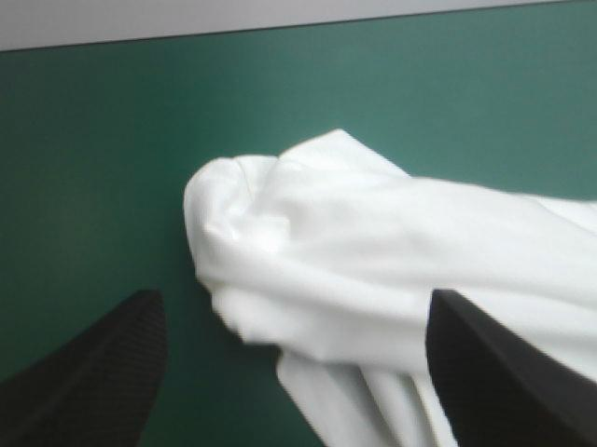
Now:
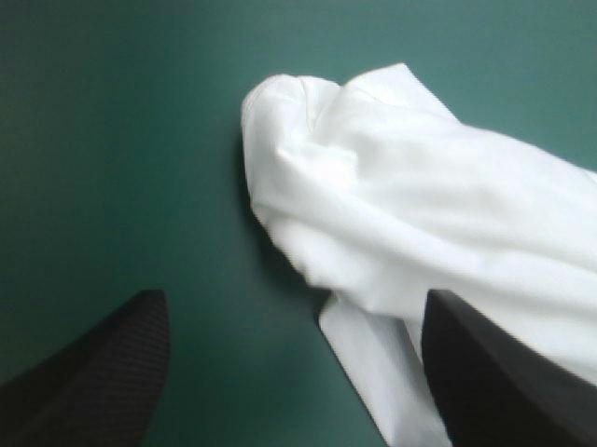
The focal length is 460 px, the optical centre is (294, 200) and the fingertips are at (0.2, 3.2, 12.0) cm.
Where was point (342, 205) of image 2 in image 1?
[270, 267]
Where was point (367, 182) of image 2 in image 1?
[297, 243]
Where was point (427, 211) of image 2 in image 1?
[358, 261]
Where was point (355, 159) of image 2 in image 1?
[287, 223]
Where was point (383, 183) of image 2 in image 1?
[313, 242]
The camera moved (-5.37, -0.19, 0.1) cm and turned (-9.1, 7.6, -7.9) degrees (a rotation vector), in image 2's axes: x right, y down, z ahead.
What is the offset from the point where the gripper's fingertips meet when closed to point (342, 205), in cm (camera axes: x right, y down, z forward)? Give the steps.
In image 1: (270, 267)
Lens distortion: small
Without the rotation = (270, 267) rotated by (9.1, -7.6, 7.9) degrees = (205, 186)
Parallax in x = 205 - 342 = -137 px
Pixels from centre = 205 - 294 = -89 px
Depth = (focal length × move right - pixels from centre × move ahead) / parallax = (460 × (-5.37) - (-89) × 0.1) / (-137) = (-2470.2 - (-8.9)) / (-137) = -2461.3 / (-137) = 18.0 cm
Right of the camera = (x - centre x) × depth / focal length = (342 - 294) × 18.0 / 460 = 1.9 cm
Down from the camera = (y - centre y) × depth / focal length = (205 - 200) × 18.0 / 460 = 0.2 cm
From the fingertips = (right, down, depth) - fingertips = (1.9, 0.2, 18.0) - (0.2, 3.2, 12.0) = (1.7, -3.0, 6.0) cm
Would the fingertips close on that exact spot? no
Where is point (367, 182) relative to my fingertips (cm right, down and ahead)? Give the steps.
In image 1: (297, 243)
Lens distortion: small
Without the rotation = (297, 243) rotated by (9.1, -7.6, 7.9) degrees = (235, 166)
Parallax in x = 235 - 367 = -132 px
Pixels from centre = 235 - 294 = -59 px
Depth = (focal length × move right - pixels from centre × move ahead) / parallax = (460 × (-5.37) - (-59) × 0.1) / (-132) = (-2470.2 - (-5.9)) / (-132) = -2464.3 / (-132) = 18.7 cm
Right of the camera = (x - centre x) × depth / focal length = (367 - 294) × 18.7 / 460 = 3.0 cm
Down from the camera = (y - centre y) × depth / focal length = (182 - 200) × 18.7 / 460 = -0.7 cm
From the fingertips = (right, down, depth) - fingertips = (3.0, -0.7, 18.7) - (0.2, 3.2, 12.0) = (2.8, -3.9, 6.7) cm
Would the fingertips close on that exact spot? no
